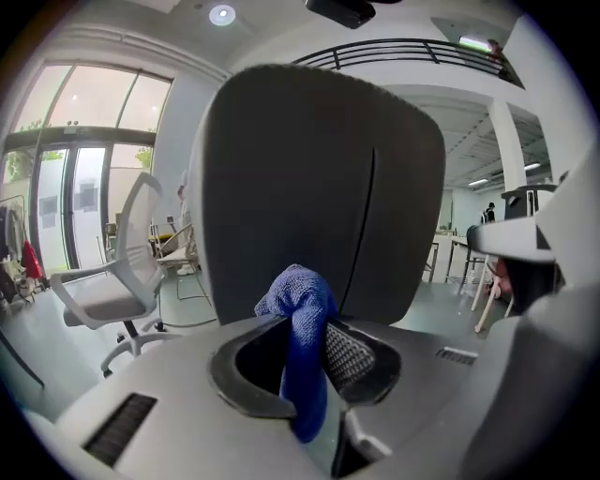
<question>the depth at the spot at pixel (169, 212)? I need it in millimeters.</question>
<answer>The spot at pixel (169, 212) sits about 2426 mm away.</answer>
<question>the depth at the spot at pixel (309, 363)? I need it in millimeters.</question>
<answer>The spot at pixel (309, 363) sits about 163 mm away.</answer>
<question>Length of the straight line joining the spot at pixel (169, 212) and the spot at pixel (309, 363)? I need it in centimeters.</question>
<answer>About 377 cm apart.</answer>
